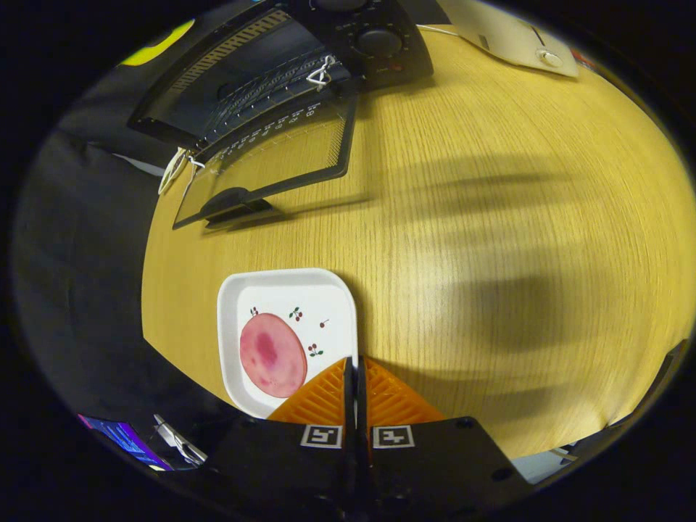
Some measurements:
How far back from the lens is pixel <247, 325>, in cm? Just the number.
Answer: 18.3
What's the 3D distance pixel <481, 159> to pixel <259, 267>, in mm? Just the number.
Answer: 201
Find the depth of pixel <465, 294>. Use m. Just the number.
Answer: 0.116
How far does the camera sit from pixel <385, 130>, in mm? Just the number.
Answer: 161
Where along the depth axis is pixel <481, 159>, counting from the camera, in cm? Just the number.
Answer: 12.1
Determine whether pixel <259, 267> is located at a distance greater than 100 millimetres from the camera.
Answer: yes
